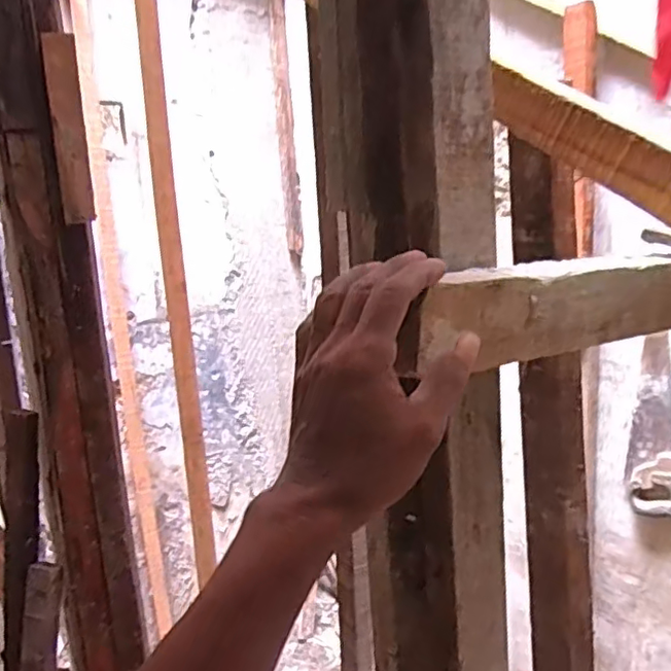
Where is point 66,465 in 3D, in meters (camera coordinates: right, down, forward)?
(-0.480, 0.232, 1.021)

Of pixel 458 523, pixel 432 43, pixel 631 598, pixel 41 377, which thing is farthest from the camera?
pixel 631 598

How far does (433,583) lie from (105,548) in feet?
2.535

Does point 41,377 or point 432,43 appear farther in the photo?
point 41,377

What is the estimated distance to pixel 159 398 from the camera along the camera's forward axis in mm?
2257

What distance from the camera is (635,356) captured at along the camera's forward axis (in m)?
1.436

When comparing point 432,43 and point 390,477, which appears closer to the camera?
point 390,477

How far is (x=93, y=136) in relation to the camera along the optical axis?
1.953 m

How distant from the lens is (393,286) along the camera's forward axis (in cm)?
34.9

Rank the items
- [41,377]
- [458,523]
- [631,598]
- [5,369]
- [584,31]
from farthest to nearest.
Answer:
[5,369]
[631,598]
[584,31]
[41,377]
[458,523]

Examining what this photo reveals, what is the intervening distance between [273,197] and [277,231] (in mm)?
137

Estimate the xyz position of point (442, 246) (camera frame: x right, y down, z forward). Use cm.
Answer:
(7.4, -6.4, 45.0)

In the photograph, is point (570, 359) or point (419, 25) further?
point (570, 359)

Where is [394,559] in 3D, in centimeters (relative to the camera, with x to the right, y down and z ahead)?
(4.8, 19.5, 54.0)

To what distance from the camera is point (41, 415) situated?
104.0 centimetres

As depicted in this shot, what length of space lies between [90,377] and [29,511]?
301 mm

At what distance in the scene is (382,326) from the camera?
0.341m

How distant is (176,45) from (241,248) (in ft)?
2.492

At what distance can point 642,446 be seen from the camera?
1.452 m

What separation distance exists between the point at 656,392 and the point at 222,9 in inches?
72.35

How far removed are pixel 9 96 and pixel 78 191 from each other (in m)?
0.172

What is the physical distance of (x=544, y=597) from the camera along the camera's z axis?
755 mm

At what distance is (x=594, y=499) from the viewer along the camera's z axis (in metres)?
1.568
